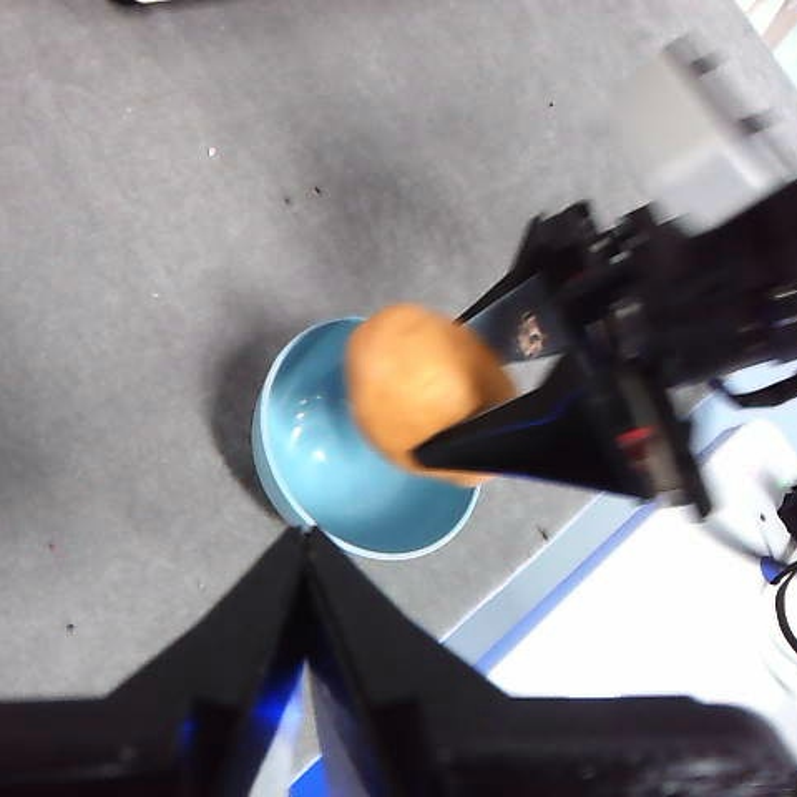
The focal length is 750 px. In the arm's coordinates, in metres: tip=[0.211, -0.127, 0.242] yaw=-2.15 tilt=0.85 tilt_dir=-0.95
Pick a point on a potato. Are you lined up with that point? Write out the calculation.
Potato: at (422, 387)
Where the gripper would land if lowered vertically: (98, 678)
Offset right in the image ≈ 0.091 m
Offset up in the image ≈ 0.097 m
Image right, in the arm's axes = (cos(yaw), sin(yaw)) = (cos(-2.15), sin(-2.15)) = (-0.547, -0.837)
Image up, in the arm's axes = (-sin(yaw), cos(yaw)) = (0.837, -0.547)
Move = offset right × image right + offset up × image up = 0.091 × (-0.547, -0.837) + 0.097 × (0.837, -0.547) = (0.031, -0.129) m
New position = tip + move = (0.211, -0.127) + (0.031, -0.129) = (0.242, -0.256) m
Distance to move = √(0.031² + (-0.129)²) = 0.133 m
Lined up (within 0.02 m)? 0.133 ≥ 0.02, so no
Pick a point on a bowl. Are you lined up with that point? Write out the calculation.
Bowl: at (332, 467)
Where the gripper would land if lowered vertically: (98, 678)
Offset right in the image ≈ 0.110 m
Offset up in the image ≈ 0.106 m
Image right, in the arm's axes = (cos(yaw), sin(yaw)) = (cos(-2.15), sin(-2.15)) = (-0.547, -0.837)
Image up, in the arm's axes = (-sin(yaw), cos(yaw)) = (0.837, -0.547)
Move = offset right × image right + offset up × image up = 0.110 × (-0.547, -0.837) + 0.106 × (0.837, -0.547) = (0.029, -0.150) m
New position = tip + move = (0.211, -0.127) + (0.029, -0.150) = (0.240, -0.277) m
Distance to move = √(0.029² + (-0.150)²) = 0.153 m
Lined up (within 0.02 m)? 0.153 ≥ 0.02, so no
